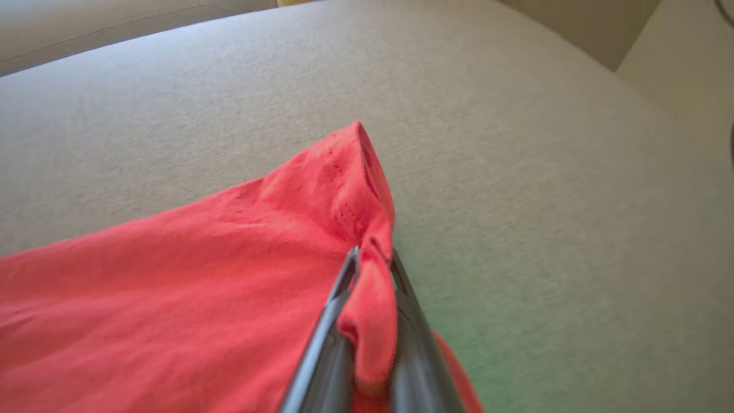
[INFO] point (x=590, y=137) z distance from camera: 16.4 centimeters.
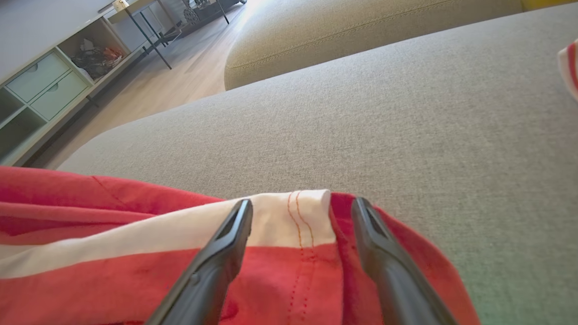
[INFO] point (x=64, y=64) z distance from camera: 166.3 centimeters.
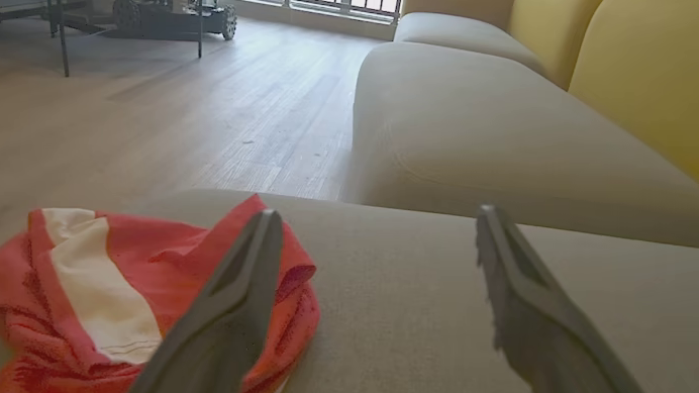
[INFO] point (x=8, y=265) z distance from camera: 33.3 centimeters.
